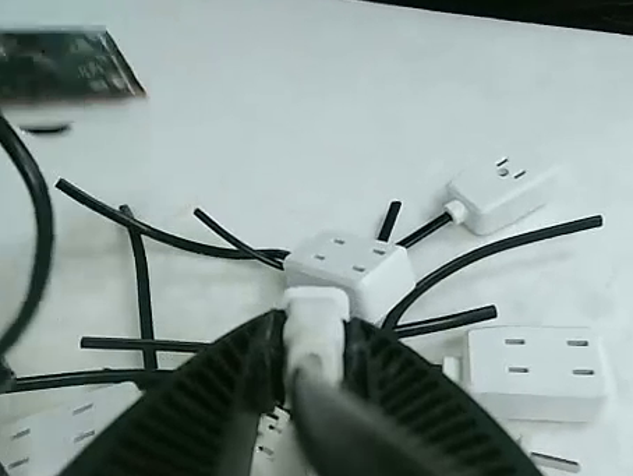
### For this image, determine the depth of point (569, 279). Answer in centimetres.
approximately 27.1 cm

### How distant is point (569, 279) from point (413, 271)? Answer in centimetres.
approximately 6.8 cm

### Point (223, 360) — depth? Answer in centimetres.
approximately 11.3 cm

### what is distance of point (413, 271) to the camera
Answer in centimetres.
approximately 28.3 cm

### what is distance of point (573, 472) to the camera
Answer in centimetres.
approximately 21.1 cm

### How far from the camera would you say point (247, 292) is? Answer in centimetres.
approximately 28.4 cm

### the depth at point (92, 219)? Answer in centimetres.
approximately 32.8 cm

